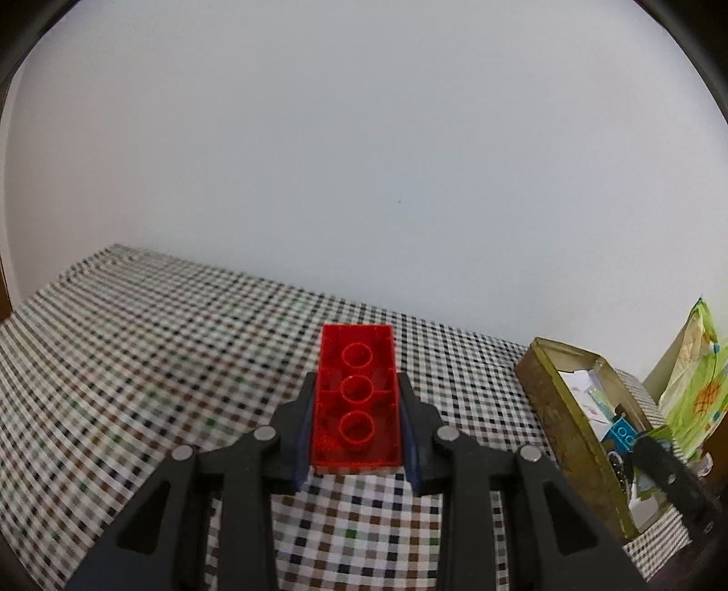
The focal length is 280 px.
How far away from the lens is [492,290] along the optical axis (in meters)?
0.37

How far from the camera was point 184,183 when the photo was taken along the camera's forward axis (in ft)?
1.07

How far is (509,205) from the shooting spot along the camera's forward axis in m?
0.31

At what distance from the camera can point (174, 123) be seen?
27.8 cm

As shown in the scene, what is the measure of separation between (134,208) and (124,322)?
10.17 inches

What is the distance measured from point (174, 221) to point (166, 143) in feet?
0.41

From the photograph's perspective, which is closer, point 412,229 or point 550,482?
point 550,482

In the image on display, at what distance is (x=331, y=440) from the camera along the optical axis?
0.317ft

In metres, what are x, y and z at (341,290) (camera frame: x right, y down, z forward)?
(-0.023, -0.022, 0.391)

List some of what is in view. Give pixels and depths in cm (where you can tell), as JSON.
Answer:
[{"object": "checkered tablecloth", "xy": [159, 346], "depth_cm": 21.2}, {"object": "red toy brick", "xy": [356, 396], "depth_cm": 11.1}, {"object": "green printed bag", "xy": [696, 364]}]

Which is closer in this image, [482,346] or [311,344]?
[311,344]

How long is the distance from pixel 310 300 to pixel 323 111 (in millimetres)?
239

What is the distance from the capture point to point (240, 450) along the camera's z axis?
0.07 meters

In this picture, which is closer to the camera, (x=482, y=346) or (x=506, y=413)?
(x=506, y=413)

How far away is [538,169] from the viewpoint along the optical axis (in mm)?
279

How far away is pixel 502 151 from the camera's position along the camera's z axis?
27.6 cm

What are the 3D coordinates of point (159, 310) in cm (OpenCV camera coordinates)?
(-21.5, 0.4, 25.1)

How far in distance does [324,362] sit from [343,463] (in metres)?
0.05
